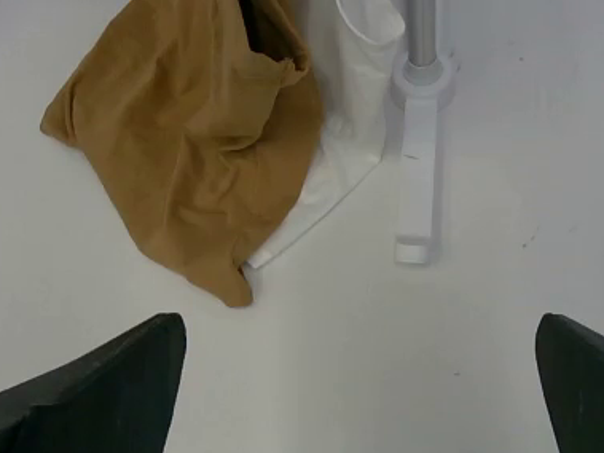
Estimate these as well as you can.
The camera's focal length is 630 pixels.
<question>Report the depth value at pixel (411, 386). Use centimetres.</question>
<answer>approximately 45.7 cm</answer>
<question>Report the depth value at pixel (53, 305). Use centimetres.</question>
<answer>approximately 53.1 cm</answer>
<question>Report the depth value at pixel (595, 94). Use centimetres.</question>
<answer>approximately 55.3 cm</answer>
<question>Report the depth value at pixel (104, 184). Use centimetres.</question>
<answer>approximately 56.6 cm</answer>
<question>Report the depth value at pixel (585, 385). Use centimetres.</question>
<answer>approximately 11.4 cm</answer>
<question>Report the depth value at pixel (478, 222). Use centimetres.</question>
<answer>approximately 51.1 cm</answer>
